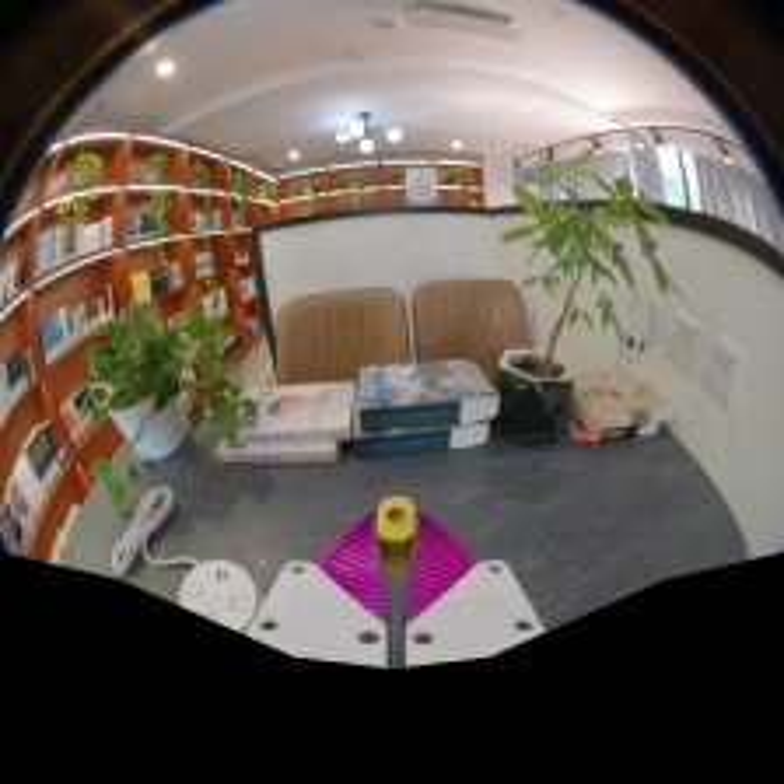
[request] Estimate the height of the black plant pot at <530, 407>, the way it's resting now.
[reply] 11.0 centimeters
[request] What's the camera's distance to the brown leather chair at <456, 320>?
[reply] 99.5 centimeters
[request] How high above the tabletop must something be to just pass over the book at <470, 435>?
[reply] 3.8 centimeters
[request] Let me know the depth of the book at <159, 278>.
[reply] 163.3 centimeters
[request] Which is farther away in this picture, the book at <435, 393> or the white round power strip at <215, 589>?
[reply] The book
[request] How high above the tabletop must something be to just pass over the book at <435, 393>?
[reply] 9.0 centimeters
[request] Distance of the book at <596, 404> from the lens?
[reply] 44.3 centimeters
